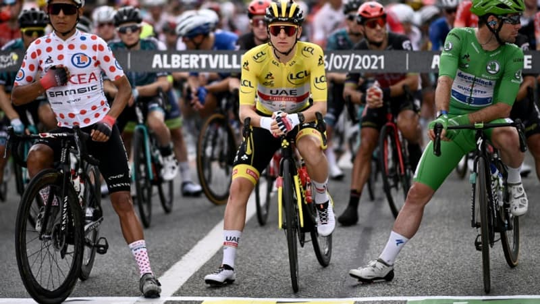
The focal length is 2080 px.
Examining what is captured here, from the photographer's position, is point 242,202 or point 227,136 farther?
point 227,136

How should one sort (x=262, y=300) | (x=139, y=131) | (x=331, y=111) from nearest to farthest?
(x=262, y=300) < (x=139, y=131) < (x=331, y=111)

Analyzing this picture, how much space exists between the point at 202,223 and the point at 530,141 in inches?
139

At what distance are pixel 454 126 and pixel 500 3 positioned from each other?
37.8 inches

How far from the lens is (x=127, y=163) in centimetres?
1509

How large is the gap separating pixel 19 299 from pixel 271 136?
7.57 feet

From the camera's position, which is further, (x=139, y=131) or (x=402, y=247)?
(x=139, y=131)

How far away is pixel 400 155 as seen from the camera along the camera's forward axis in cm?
2062

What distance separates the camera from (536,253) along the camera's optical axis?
16781 millimetres

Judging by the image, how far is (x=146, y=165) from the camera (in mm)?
21047

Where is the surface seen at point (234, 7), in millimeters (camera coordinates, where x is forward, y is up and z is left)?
(57719, 4016, 983)

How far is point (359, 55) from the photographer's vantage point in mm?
20437

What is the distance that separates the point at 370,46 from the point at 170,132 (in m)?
3.95

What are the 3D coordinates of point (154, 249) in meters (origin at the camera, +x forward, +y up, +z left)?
(18.37, -0.86, 1.02)

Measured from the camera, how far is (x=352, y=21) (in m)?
24.5

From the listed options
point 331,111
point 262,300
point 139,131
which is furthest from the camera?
point 331,111

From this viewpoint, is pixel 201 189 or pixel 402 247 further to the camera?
pixel 201 189

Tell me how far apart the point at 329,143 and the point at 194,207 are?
141 inches

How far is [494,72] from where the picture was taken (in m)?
14.8

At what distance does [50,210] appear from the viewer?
14266mm

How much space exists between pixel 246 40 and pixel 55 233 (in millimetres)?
8390

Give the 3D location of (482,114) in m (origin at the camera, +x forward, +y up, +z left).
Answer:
(14.75, 0.27, -1.51)

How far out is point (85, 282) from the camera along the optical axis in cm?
1574
